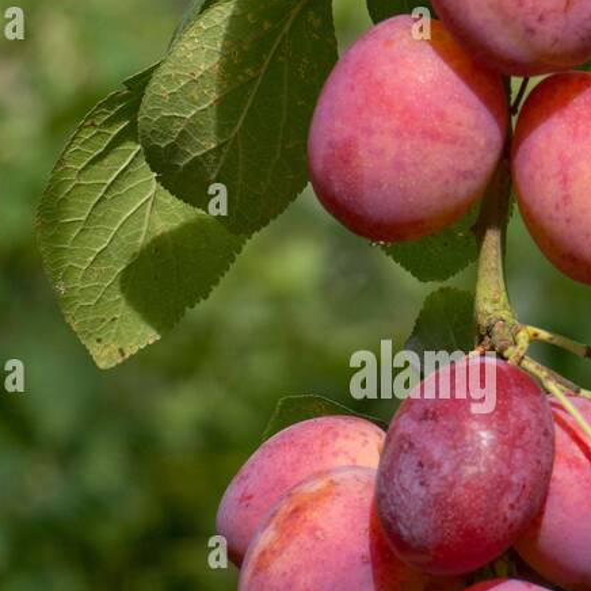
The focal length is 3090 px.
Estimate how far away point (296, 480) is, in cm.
65.6
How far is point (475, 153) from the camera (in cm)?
62.7
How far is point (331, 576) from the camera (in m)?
0.63
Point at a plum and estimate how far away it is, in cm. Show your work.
Location: (405, 132)
Endpoints: (368, 236), (441, 25)
Span in pixels = sqrt((441 - 368)^2 + (236 - 25)^2) = 223 px
Real span ≈ 4.5 cm
Depth = focal length * real span / span in pixels = 3090 * 4.5 / 223 = 62.4 cm
